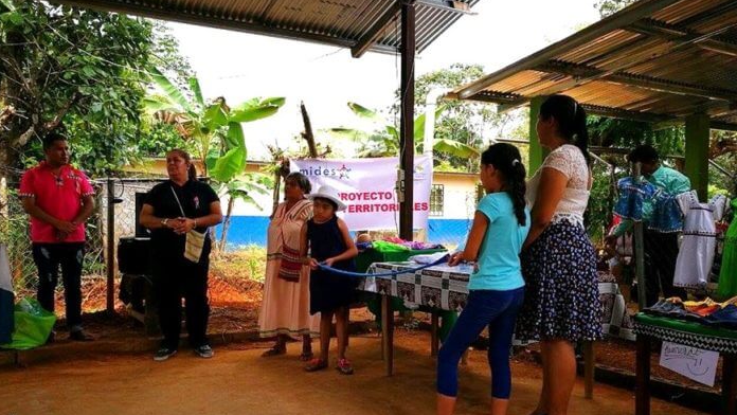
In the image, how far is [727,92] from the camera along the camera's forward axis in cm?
672

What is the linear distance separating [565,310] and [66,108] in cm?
648

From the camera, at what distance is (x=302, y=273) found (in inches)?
185

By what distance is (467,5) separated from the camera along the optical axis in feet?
20.1

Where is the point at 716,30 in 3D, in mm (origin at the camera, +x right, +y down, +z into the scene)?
(3138, -1600, 4945)

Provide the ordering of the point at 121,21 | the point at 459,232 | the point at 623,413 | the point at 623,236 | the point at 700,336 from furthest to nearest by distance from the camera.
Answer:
the point at 459,232, the point at 121,21, the point at 623,236, the point at 623,413, the point at 700,336

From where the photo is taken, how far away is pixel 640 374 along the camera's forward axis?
2.77 metres

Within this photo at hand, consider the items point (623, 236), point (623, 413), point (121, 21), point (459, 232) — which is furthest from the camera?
point (459, 232)

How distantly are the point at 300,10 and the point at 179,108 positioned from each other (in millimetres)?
3773

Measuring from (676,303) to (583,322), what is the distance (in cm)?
58

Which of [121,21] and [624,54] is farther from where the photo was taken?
[121,21]

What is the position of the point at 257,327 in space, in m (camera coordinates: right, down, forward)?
(-1.18, 1.28, 5.82)

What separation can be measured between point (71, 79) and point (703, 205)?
6.98 m

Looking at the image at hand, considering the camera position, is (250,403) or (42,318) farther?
(42,318)

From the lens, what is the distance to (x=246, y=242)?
16.2 meters

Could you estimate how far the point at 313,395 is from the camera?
147 inches

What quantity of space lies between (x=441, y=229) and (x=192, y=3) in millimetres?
13301

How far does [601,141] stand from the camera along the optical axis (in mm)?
9639

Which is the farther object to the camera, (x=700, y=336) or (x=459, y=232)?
(x=459, y=232)

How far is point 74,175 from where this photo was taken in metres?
4.97

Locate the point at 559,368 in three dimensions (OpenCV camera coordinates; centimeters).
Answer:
(93, 79, 268)

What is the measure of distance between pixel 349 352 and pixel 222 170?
14.9ft

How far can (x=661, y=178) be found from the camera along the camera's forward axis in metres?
4.97
